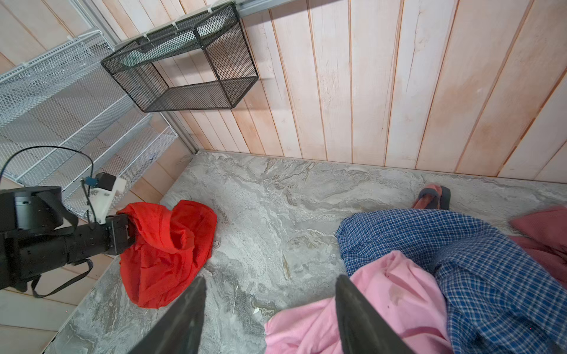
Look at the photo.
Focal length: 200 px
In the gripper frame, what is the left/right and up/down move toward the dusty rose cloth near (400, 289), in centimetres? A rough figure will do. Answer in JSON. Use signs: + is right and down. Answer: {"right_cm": 15, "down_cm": 13}
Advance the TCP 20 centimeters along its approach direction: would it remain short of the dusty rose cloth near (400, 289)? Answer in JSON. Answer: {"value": false}
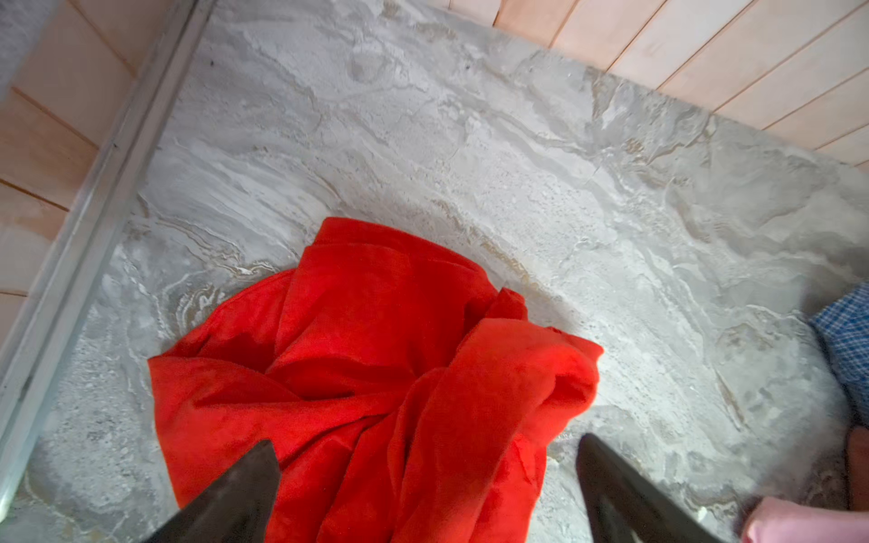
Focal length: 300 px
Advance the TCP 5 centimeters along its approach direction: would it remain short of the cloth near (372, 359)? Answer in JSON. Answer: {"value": true}
